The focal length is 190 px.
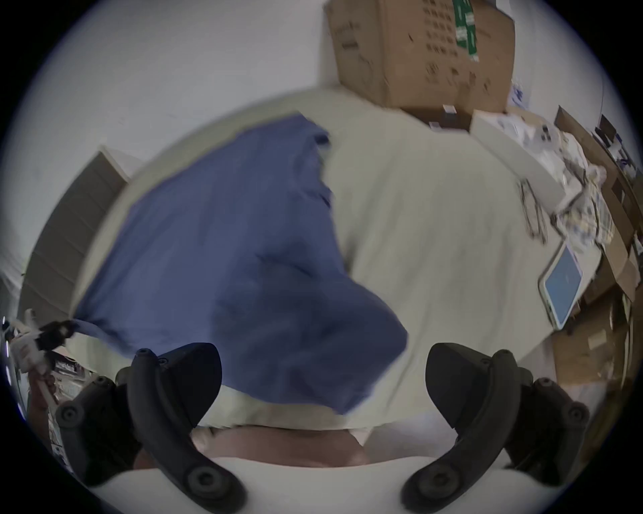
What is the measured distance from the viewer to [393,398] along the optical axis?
126 millimetres

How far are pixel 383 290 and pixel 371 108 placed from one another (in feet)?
1.64

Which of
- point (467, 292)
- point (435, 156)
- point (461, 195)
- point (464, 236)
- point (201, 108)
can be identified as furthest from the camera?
point (201, 108)

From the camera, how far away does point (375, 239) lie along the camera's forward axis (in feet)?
0.65

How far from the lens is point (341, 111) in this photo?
1.325 ft

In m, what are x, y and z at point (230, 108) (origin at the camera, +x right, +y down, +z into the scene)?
(-0.464, -0.763, 0.701)

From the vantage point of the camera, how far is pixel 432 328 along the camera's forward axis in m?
0.15

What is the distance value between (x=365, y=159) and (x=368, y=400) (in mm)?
317

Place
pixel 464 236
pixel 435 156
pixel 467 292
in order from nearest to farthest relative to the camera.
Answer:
pixel 467 292 < pixel 464 236 < pixel 435 156

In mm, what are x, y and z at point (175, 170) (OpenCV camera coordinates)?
(-419, -250, 404)

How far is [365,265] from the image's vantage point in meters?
0.19

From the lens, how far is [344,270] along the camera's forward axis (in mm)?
187

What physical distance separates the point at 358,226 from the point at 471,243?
141 mm

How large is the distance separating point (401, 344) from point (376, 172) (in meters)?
0.23

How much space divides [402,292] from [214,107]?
1193 millimetres

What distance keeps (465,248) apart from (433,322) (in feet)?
0.32

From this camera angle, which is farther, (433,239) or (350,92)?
(350,92)

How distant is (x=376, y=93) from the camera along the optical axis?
15.81 inches

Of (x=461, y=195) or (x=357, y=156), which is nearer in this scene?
(x=461, y=195)

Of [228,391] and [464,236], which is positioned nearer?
[228,391]

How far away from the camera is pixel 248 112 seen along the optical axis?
0.55 meters

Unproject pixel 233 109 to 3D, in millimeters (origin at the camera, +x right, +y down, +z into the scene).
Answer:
(-411, -694, 653)

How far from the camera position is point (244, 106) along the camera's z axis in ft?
2.06
